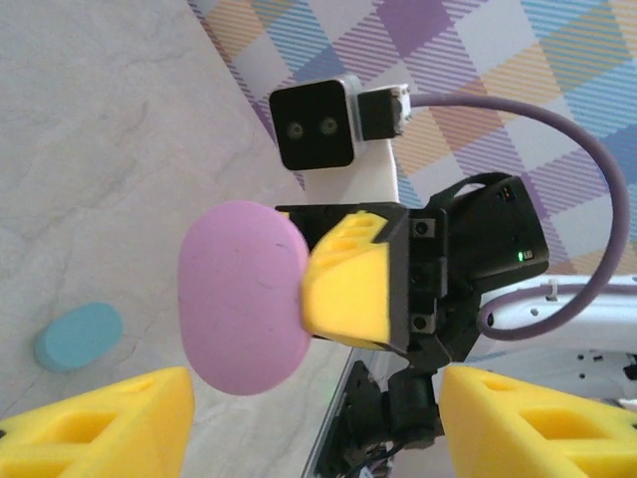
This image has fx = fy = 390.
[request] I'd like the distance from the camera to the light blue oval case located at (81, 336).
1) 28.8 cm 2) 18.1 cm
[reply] 1)
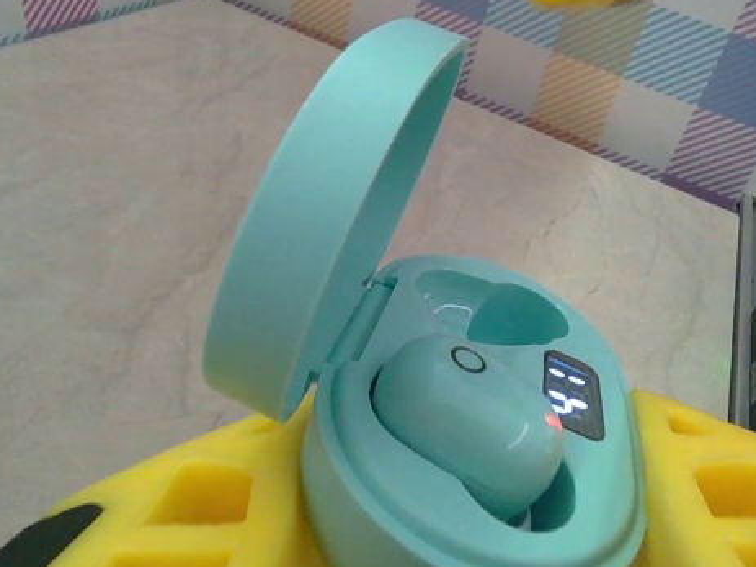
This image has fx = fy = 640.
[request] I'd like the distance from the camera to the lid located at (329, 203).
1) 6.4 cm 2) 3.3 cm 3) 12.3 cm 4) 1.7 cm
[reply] 1)
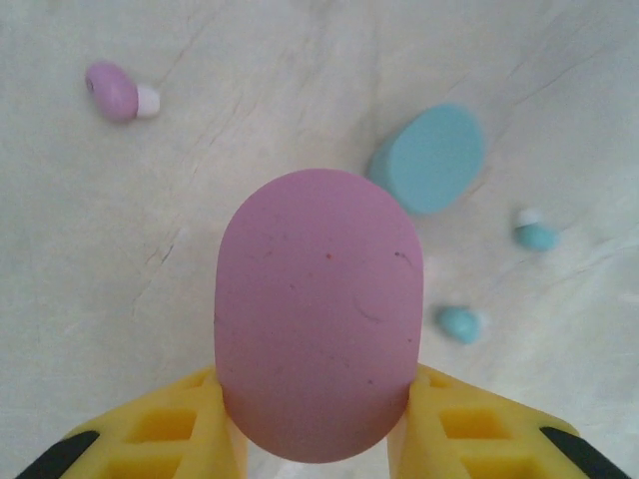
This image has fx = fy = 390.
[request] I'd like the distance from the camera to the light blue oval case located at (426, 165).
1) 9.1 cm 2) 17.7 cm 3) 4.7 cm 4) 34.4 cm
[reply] 2)
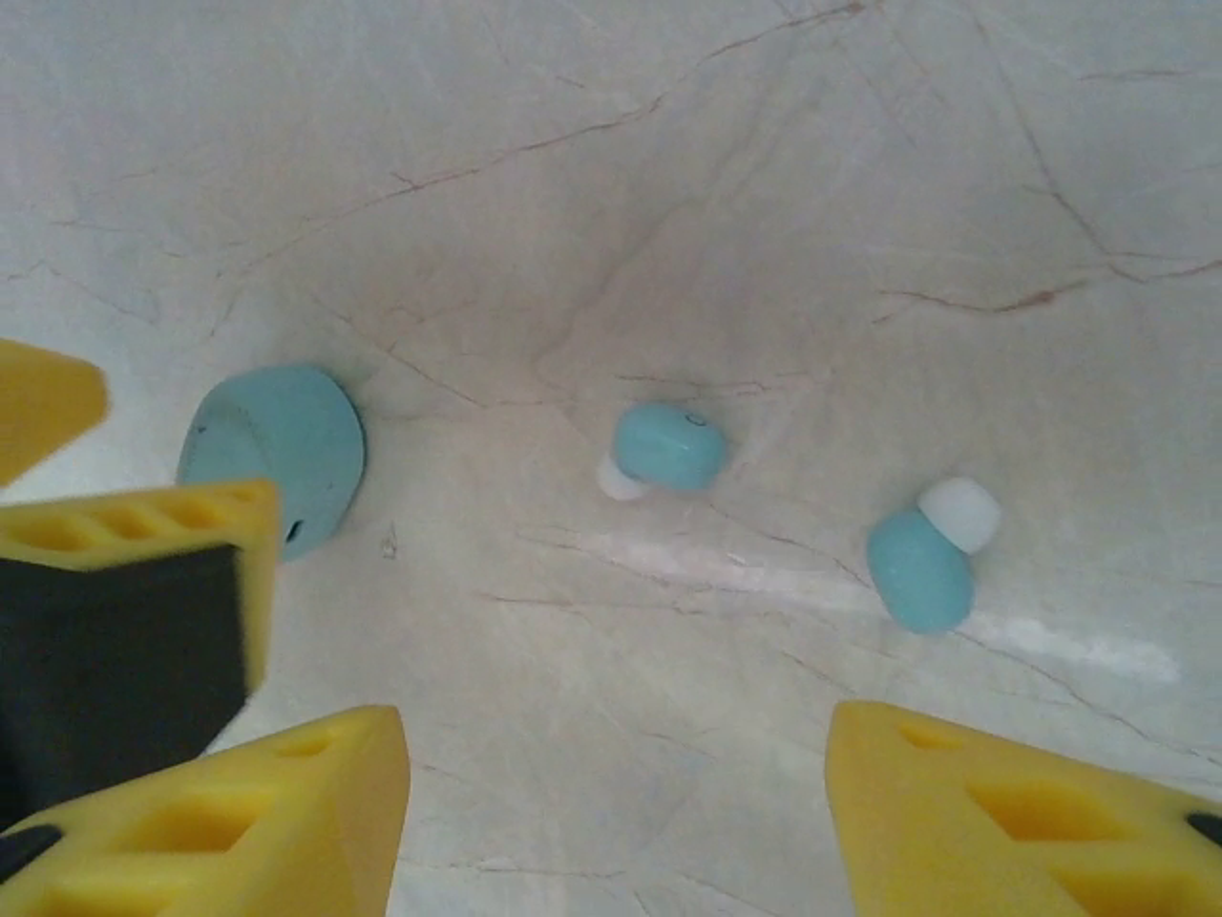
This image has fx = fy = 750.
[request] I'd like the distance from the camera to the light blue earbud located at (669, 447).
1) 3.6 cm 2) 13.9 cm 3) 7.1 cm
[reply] 2)
